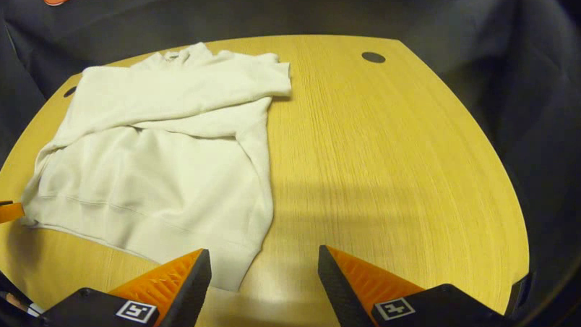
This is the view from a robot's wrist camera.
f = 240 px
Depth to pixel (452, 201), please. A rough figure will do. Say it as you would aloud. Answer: ten inches
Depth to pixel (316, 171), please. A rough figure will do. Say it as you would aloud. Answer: eleven inches
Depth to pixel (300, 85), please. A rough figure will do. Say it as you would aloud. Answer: sixteen inches
